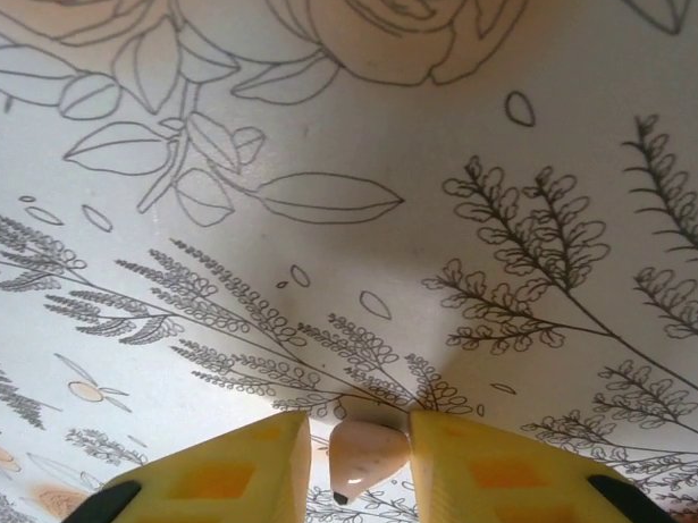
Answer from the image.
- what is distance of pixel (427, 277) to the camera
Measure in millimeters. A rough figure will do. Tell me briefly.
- 68 millimetres from the camera.
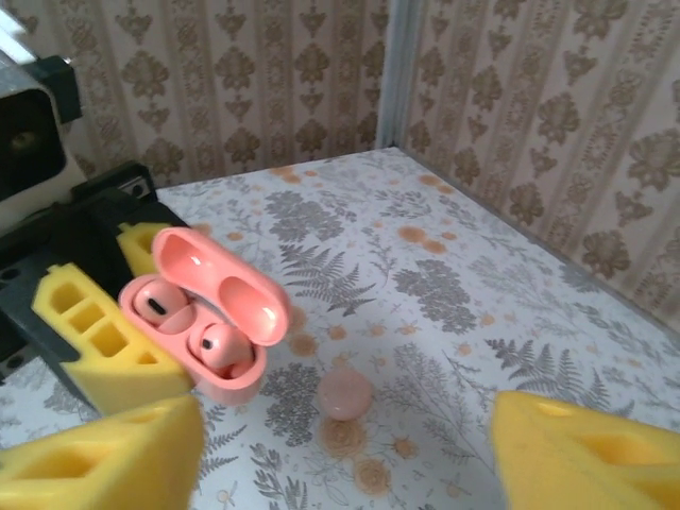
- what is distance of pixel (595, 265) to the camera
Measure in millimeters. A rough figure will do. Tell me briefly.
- 575 millimetres from the camera.
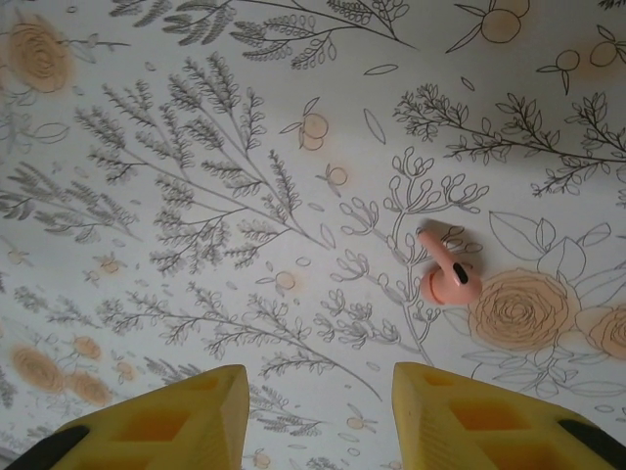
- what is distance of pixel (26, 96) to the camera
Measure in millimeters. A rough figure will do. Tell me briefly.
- 166 millimetres from the camera.
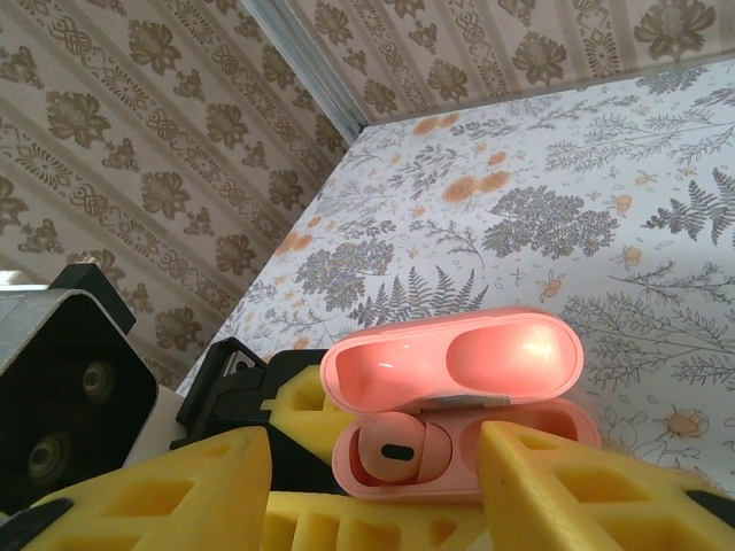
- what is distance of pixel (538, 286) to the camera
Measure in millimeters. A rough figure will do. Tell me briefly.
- 374 millimetres from the camera.
